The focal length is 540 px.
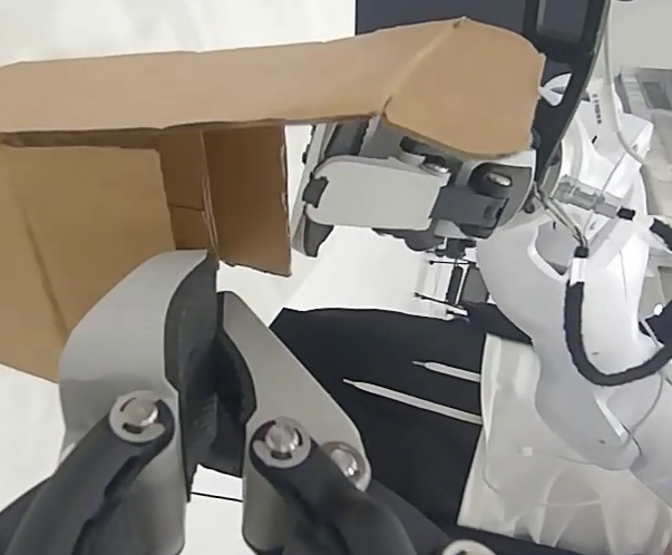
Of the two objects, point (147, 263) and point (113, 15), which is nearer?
point (147, 263)

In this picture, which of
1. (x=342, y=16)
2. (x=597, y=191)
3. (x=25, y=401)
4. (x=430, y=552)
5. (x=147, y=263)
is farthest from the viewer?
(x=342, y=16)

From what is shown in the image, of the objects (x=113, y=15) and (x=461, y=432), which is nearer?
(x=113, y=15)

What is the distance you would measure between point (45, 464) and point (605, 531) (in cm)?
75.6

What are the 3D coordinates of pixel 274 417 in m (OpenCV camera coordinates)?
(-0.010, 0.024, 0.091)

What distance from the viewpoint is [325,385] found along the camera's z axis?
912 mm

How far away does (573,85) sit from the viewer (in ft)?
0.86

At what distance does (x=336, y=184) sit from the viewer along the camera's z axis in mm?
173

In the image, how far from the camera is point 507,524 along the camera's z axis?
782mm

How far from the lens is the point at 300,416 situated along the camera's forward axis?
93 mm

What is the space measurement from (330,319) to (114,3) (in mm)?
806

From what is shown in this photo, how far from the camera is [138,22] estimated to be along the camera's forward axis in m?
0.25

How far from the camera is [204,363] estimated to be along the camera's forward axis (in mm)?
108

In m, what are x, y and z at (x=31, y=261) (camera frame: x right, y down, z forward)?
(-0.077, -0.005, 0.125)

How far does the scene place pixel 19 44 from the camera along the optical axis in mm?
188

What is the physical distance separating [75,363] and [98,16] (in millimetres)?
201

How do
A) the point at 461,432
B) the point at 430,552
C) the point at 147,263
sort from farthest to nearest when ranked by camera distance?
the point at 461,432 > the point at 147,263 > the point at 430,552

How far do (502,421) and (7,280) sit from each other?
0.78 meters

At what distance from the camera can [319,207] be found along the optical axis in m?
0.17

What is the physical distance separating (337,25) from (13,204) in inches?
17.54

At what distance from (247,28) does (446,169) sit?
22.0cm

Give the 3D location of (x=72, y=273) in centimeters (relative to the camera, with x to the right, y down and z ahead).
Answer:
(-6.6, -0.1, 12.5)
